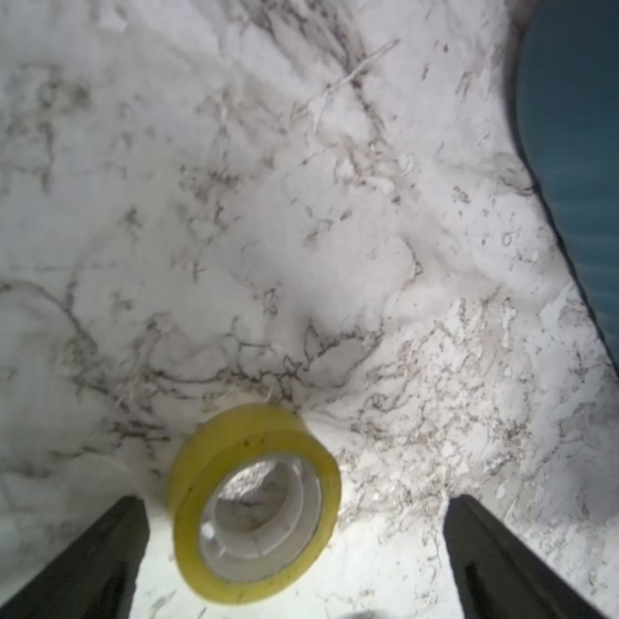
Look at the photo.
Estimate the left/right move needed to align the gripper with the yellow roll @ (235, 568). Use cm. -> Left: 1.5 cm.
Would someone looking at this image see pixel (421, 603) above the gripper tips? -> No.
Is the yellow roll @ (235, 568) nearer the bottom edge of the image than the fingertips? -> Yes.
